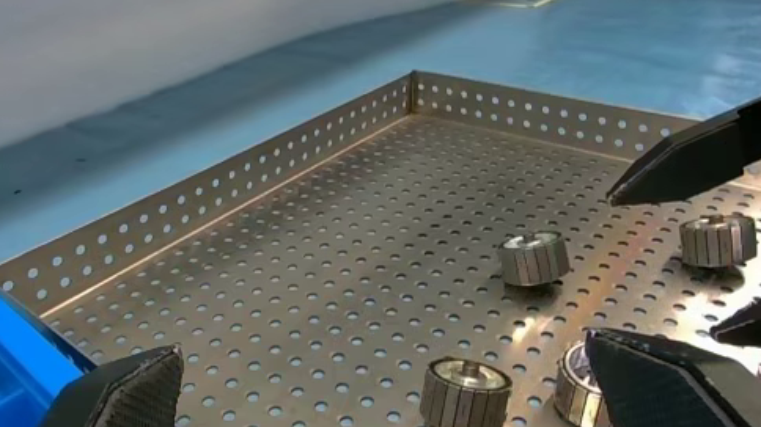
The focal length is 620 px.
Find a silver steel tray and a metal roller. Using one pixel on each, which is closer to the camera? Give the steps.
Silver steel tray: pixel (312, 269), depth ≈ 37.6 cm
Metal roller: pixel (466, 394), depth ≈ 25.7 cm
Compare the depths: 25.7 < 37.6
Answer: metal roller
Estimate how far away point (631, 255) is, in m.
0.364
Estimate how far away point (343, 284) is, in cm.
36.0
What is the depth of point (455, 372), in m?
0.271
